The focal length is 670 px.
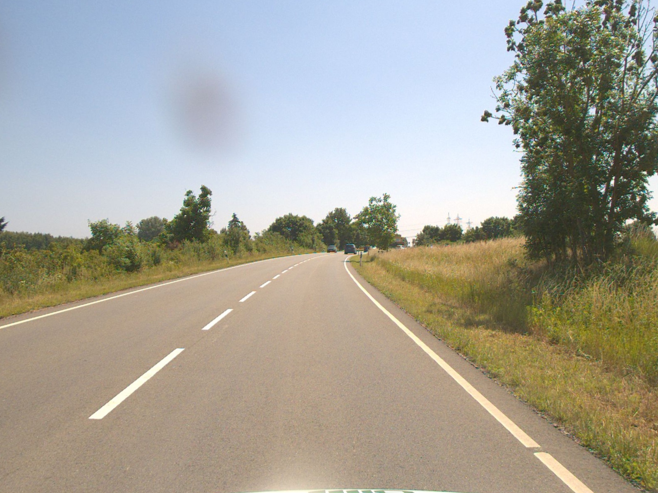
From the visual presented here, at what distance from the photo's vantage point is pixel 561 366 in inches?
342

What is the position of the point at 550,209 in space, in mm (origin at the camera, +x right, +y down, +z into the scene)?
(6655, -1065, 20096)

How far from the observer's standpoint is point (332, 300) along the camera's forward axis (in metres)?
18.2

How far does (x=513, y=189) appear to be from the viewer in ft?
77.7

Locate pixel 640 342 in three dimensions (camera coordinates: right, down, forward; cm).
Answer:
(410, 121, 881)

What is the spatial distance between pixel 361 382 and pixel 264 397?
1231 millimetres

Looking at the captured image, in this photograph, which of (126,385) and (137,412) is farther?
(126,385)

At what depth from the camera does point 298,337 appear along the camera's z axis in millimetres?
11006

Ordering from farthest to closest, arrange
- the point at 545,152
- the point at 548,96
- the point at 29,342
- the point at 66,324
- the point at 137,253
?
the point at 137,253
the point at 545,152
the point at 548,96
the point at 66,324
the point at 29,342

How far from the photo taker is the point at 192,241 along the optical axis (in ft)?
180

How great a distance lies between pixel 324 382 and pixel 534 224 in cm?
1569

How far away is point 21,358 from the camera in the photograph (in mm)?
8567

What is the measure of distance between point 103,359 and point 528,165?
14.8 metres

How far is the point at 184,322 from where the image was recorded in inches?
494

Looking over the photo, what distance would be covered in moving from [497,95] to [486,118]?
2156 mm

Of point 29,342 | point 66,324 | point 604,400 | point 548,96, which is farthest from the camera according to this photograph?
point 548,96

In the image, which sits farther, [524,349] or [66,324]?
[66,324]

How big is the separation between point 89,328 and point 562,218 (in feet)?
44.7

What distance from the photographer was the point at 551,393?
682cm

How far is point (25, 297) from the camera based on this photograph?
18.1 metres

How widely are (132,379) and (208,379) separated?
2.72ft

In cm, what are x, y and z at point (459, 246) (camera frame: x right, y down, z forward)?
(729, -1, 3723)
